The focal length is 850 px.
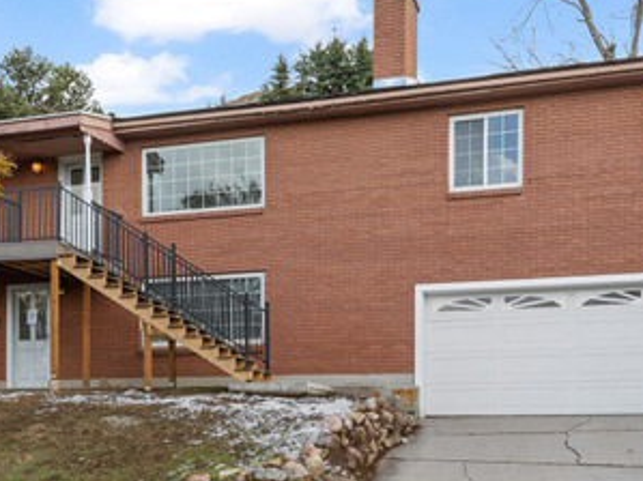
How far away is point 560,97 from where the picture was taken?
14.6 m

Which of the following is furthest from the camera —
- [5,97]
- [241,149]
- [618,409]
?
[5,97]

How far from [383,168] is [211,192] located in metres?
3.41

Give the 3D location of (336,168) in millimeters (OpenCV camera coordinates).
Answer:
(262, -1282, 15542)

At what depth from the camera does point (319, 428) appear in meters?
10.3

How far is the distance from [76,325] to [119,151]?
356cm

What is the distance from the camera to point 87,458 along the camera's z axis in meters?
9.87

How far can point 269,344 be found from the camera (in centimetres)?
1539

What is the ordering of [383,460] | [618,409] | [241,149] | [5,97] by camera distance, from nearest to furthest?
[383,460]
[618,409]
[241,149]
[5,97]

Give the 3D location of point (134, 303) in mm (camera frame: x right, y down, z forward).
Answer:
(-3226, 1100, 14419)

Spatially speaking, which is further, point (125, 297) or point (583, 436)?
point (125, 297)

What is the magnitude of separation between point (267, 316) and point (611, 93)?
6906 mm

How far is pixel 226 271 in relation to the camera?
15.9 metres

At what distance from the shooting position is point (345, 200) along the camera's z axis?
50.6 ft

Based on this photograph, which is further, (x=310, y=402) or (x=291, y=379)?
(x=291, y=379)

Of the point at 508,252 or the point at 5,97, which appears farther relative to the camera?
the point at 5,97

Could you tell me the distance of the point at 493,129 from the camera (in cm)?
1495

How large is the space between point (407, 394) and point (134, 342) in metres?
5.45

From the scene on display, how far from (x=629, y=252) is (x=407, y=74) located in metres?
5.47

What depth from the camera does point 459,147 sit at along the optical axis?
15111mm

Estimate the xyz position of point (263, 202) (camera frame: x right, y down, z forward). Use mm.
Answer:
(-1094, -682, 15898)

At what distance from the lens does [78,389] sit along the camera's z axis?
1450 cm

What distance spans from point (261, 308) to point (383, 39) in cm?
565
